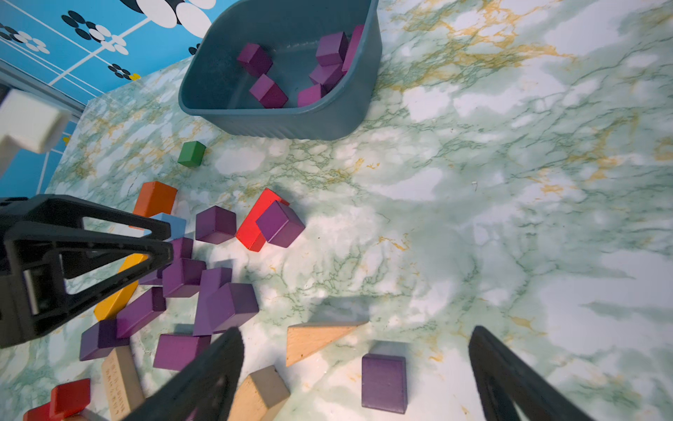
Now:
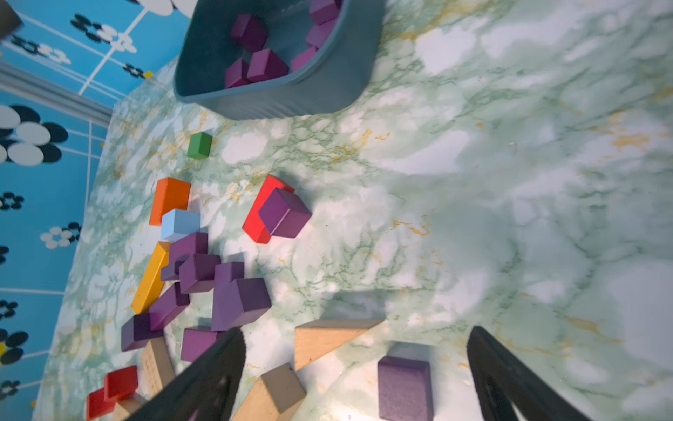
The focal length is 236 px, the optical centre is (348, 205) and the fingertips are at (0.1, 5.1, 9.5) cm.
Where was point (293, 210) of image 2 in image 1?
[290, 221]
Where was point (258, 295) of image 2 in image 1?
[247, 300]
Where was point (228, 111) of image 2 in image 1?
[230, 127]
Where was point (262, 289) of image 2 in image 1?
[250, 295]
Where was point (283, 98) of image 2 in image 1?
[289, 124]
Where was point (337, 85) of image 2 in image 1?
[339, 120]
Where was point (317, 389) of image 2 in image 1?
[301, 389]
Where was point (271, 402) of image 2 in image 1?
[259, 398]
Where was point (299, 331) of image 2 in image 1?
[292, 329]
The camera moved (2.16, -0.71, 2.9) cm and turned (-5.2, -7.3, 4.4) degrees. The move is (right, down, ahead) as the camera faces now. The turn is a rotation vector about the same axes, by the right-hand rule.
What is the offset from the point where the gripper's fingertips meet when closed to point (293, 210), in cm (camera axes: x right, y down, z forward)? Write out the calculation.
In image 1: (290, 221)
Lens distortion: small
Without the rotation = (290, 221) rotated by (5.2, 7.3, -4.4) degrees = (322, 203)
Parallax in x = 322 - 293 = 29 px
Pixels from centre = 322 - 348 = -26 px
Depth = (focal length * move right - pixels from centre * move ahead) / parallax = (236 * 2.16 - (-26) * 2.9) / 29 = (509.76 - (-75.4)) / 29 = 585.16 / 29 = 20.2 cm
Right of the camera ~ -4.8 cm
Down from the camera ~ 0.3 cm
Offset = (right, down, depth) - fingertips = (-4.8, 0.3, 20.2) - (0.1, 5.1, 9.5) = (-4.9, -4.8, 10.7) cm
Would the fingertips close on that exact spot? no
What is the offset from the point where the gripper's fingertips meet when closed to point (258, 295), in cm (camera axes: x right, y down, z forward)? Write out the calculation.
In image 1: (247, 300)
Lens distortion: small
Without the rotation = (247, 300) rotated by (5.2, 7.3, -4.4) degrees = (290, 278)
Parallax in x = 290 - 258 = 32 px
Pixels from centre = 290 - 348 = -58 px
Depth = (focal length * move right - pixels from centre * move ahead) / parallax = (236 * 2.16 - (-58) * 2.9) / 32 = (509.76 - (-168.2)) / 32 = 677.96 / 32 = 21.2 cm
Right of the camera ~ -8.2 cm
Down from the camera ~ 7.6 cm
Offset = (right, down, depth) - fingertips = (-8.2, 7.6, 21.2) - (0.1, 5.1, 9.5) = (-8.3, 2.5, 11.7) cm
Would the fingertips close on that exact spot? no
